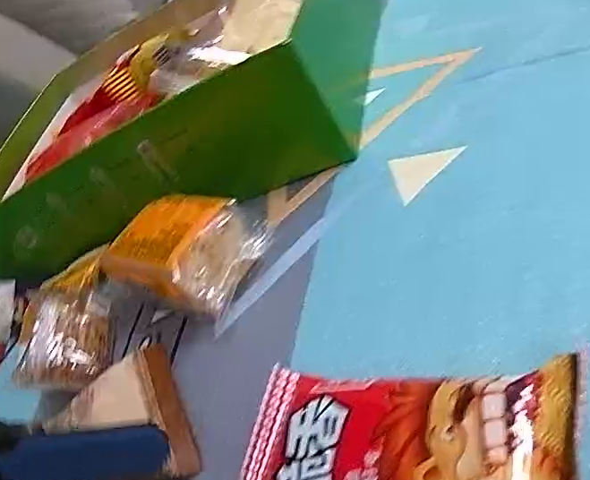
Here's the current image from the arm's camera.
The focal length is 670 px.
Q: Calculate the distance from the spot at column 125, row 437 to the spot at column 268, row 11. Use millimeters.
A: 266 millimeters
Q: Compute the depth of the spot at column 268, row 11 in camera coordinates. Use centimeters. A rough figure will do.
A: 38 centimeters
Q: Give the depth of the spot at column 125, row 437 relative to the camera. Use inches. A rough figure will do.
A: 8 inches
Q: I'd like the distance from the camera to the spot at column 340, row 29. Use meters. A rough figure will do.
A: 0.35 meters
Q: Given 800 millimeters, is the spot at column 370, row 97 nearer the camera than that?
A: yes
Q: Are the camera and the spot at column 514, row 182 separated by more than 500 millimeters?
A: no
